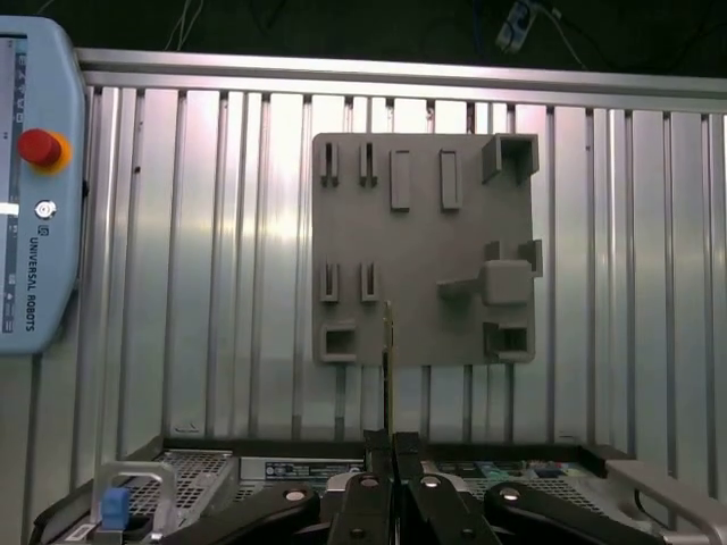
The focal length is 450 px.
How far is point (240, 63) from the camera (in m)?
0.431
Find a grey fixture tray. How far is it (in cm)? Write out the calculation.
Position in the image: (423, 218)
Edge pixels: (427, 135), (427, 365)
Size in pixels = 365 - 135 = 230 px
Real size ~ 21.6 cm
Depth = focal length * real size / size in pixels = 450 * 21.6 / 230 = 42.3 cm
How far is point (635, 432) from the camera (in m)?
0.423
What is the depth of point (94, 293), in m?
0.413
